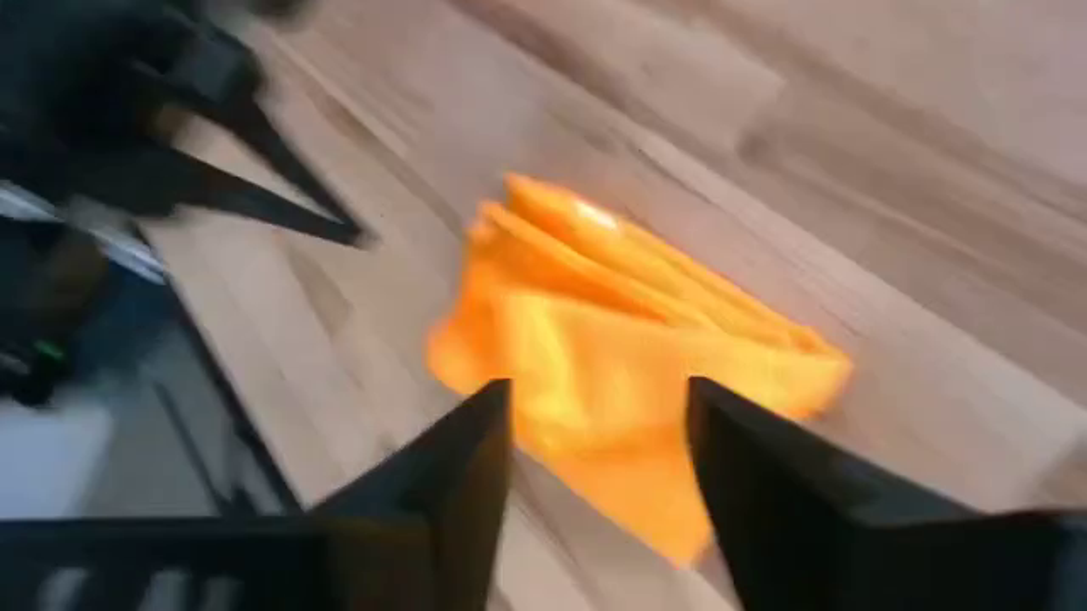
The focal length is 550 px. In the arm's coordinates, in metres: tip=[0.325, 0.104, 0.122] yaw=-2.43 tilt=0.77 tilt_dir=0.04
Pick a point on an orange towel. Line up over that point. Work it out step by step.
Orange towel: pixel (595, 316)
Spot straight below the gripper: (760, 381)
Gap right in the picture ≈ -0.056 m
Gap up in the picture ≈ 0.024 m
Picture right, in the arm's axes = (cos(yaw), sin(yaw)) = (cos(-2.43), sin(-2.43)) = (-0.757, -0.653)
Picture up, in the arm's axes = (-sin(yaw), cos(yaw)) = (0.653, -0.757)
Move = gap right · picture right + gap up · picture up = -0.056 · (-0.757, -0.653) + 0.024 · (0.653, -0.757) = (0.058, 0.018) m
Target = tip + move = (0.325, 0.104) + (0.058, 0.018) = (0.383, 0.122) m
Length of the move = √(0.058² + 0.018²) = 0.061 m
Lined up before moving (within 0.02 m)? 0.061 ≥ 0.02, so no
